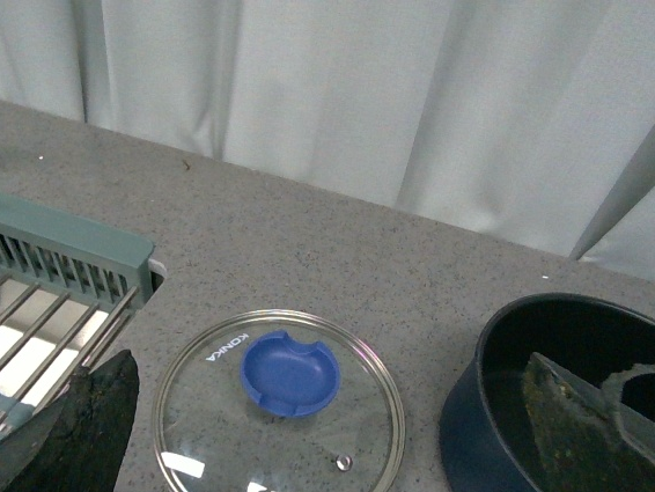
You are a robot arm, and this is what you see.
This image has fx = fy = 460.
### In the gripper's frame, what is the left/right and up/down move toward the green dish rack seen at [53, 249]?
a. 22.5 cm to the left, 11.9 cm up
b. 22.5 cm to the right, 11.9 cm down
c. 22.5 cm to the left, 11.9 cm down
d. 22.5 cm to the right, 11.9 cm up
c

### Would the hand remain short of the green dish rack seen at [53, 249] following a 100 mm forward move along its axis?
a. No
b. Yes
b

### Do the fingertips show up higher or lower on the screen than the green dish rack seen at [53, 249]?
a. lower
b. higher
a

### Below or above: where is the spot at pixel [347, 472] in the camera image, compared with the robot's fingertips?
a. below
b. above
a

